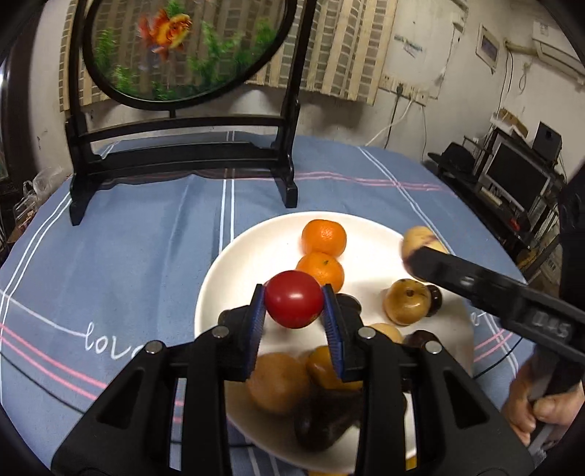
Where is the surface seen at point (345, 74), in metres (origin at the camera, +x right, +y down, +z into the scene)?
(0.202, -0.596, 0.682)

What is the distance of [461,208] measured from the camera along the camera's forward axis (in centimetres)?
40.4

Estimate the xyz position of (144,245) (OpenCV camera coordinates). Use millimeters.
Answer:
(-166, 15, 213)

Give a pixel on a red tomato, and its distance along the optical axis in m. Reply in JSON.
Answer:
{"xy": [294, 299], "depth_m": 0.103}

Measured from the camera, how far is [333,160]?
17.18 inches

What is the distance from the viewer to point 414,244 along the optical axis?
125 millimetres

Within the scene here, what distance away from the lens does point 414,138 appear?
1.06 m

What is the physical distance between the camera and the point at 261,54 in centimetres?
23.3

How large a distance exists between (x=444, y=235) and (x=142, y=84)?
51.2 cm

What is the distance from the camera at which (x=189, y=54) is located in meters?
0.20

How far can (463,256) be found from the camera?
281 millimetres

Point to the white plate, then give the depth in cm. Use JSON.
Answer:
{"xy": [369, 234], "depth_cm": 26.1}

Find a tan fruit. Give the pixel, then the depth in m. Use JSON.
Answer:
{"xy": [406, 301], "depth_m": 0.180}

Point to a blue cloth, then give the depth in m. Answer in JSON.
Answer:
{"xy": [146, 256], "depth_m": 0.203}

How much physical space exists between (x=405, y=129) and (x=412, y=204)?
36.54 inches

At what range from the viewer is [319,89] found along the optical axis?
30.42 inches

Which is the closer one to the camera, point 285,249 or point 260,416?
point 260,416

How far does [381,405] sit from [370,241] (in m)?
0.23

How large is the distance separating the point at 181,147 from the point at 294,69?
19.9cm

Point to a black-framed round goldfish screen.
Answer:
[182, 47]

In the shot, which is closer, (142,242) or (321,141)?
(142,242)

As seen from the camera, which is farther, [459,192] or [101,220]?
[459,192]

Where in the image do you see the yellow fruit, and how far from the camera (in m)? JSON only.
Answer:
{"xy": [416, 237], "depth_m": 0.127}
